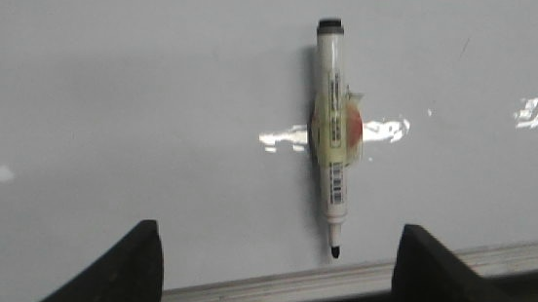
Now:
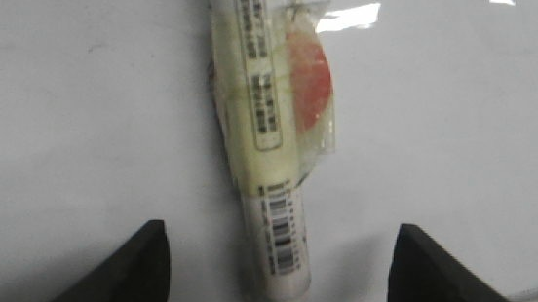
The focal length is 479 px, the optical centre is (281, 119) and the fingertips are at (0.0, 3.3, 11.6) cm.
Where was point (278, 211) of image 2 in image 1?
[336, 174]
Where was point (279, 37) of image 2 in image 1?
[343, 104]
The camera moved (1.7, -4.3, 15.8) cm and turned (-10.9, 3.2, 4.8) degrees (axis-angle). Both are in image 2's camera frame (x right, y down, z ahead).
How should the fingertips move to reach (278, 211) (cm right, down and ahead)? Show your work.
Match in image 1: (336, 174)
Lens distortion: small
With the camera's turn undone = (336, 174) rotated by (10.9, -3.2, -4.8) degrees = (309, 79)
Parallax in y = 79 - 211 = -132 px
Pixels from centre = 79 - 119 = -40 px
Depth = (focal length * move down - pixels from centre * move ahead) / parallax = (479 * (-4.3) - (-40) * 15.8) / (-132) = (-2059.7 - (-632)) / (-132) = -1427.7 / (-132) = 10.8 cm
Right of the camera = (x - centre x) * depth / focal length = (278 - 281) * 10.8 / 479 = -0.1 cm
Down from the camera = (y - centre y) * depth / focal length = (211 - 119) * 10.8 / 479 = 2.1 cm
From the fingertips = (right, down, depth) - fingertips = (-0.1, 2.1, 10.8) - (0.0, 3.3, 11.6) = (-0.1, -1.2, -0.8) cm
Between the fingers? maybe
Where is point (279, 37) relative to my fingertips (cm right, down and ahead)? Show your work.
Match in image 1: (343, 104)
Lens distortion: small
With the camera's turn undone = (343, 104) rotated by (10.9, -3.2, -4.8) degrees = (312, 7)
Parallax in x = 312 - 279 = 33 px
Pixels from centre = 312 - 281 = 31 px
Depth = (focal length * move right - pixels from centre * move ahead) / parallax = (479 * 1.7 - 31 * 15.8) / 33 = (814.3 - 489.8) / 33 = 324.5 / 33 = 9.8 cm
Right of the camera = (x - centre x) * depth / focal length = (279 - 281) * 9.8 / 479 = 0.0 cm
Down from the camera = (y - centre y) * depth / focal length = (37 - 119) * 9.8 / 479 = -1.7 cm
From the fingertips = (right, down, depth) - fingertips = (0.0, -1.7, 9.8) - (0.0, 3.3, 11.6) = (0.0, -5.0, -1.8) cm
Between the fingers? no
